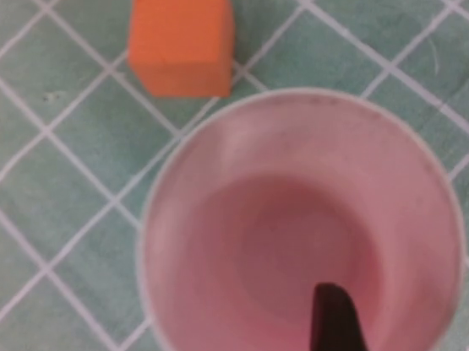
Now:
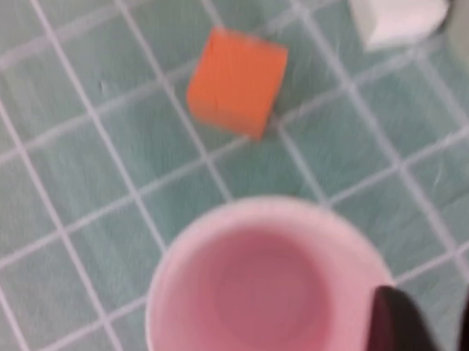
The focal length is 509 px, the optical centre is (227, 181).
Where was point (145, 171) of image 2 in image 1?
[120, 174]
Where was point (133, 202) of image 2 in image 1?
[113, 209]
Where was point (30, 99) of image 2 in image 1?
out of view
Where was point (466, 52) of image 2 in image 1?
out of view
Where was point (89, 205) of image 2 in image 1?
[72, 229]
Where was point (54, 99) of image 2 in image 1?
[5, 134]
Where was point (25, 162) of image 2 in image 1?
out of view
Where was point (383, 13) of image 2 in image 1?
out of view
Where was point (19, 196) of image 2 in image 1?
out of view
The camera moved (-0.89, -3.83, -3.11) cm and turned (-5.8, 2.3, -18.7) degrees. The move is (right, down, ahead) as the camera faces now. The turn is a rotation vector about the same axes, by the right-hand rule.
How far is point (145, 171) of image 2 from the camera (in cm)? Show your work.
Same point in image 1: (120, 174)
Lens distortion: small
Without the rotation = (120, 174) rotated by (5.8, -2.3, 18.7) degrees = (114, 85)
Shift in y = 85 - 171 = -86 px
Pixels from centre = 85 - 181 = -96 px
Depth = (focal length × move down - pixels from centre × move ahead) / shift = (509 × (-3.83) - (-96) × (-3.11)) / (-86) = (-1949.47 - 298.56) / (-86) = -2248.03 / (-86) = 26.1 cm
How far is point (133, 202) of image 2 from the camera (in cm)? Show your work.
Same point in image 1: (113, 209)
Lens distortion: small
Without the rotation = (113, 209) rotated by (5.8, -2.3, 18.7) degrees = (97, 116)
Shift in y = 116 - 202 = -86 px
Pixels from centre = 116 - 181 = -65 px
Depth = (focal length × move down - pixels from centre × move ahead) / shift = (509 × (-3.83) - (-65) × (-3.11)) / (-86) = (-1949.47 - 202.15) / (-86) = -2151.62 / (-86) = 25.0 cm
